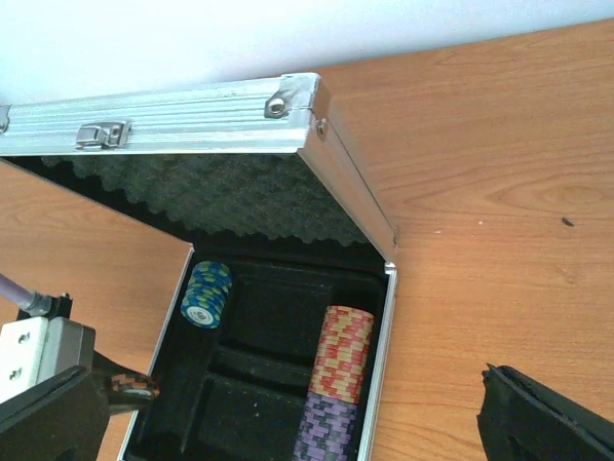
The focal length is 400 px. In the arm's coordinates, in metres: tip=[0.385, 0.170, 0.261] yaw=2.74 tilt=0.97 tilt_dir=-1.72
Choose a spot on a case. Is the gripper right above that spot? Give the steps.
Case: pixel (245, 168)
Spot straight below the gripper: (405, 434)
Error right in the picture ≈ -0.049 m
Error up in the picture ≈ 0.123 m
Picture right, in the arm's axes = (cos(yaw), sin(yaw)) = (cos(2.74), sin(2.74)) = (-0.920, 0.391)
Picture up, in the arm's axes = (-sin(yaw), cos(yaw)) = (-0.391, -0.920)
Move = error right · picture right + error up · picture up = -0.049 · (-0.920, 0.391) + 0.123 · (-0.391, -0.920) = (-0.003, -0.132) m
New position = tip + move = (0.385, 0.170) + (-0.003, -0.132) = (0.382, 0.038) m
Length of the move = √((-0.003)² + (-0.132)²) = 0.132 m
Lined up (within 0.02 m)? 0.132 ≥ 0.02, so no
